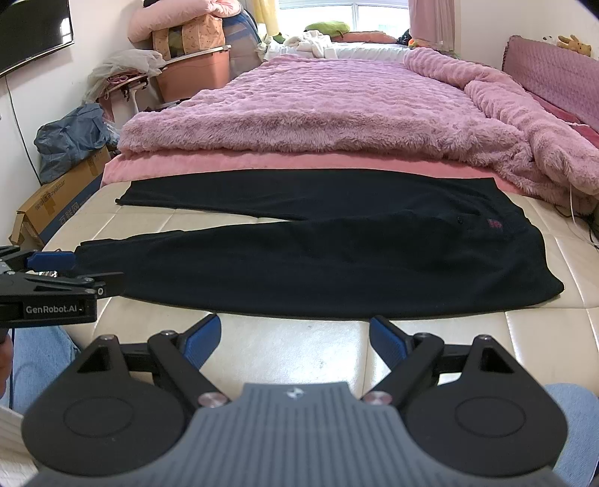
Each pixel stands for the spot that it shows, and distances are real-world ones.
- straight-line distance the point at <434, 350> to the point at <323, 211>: 42.0 cm
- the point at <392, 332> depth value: 10.3 cm
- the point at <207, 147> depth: 67.8 cm
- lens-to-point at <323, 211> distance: 48.5 cm
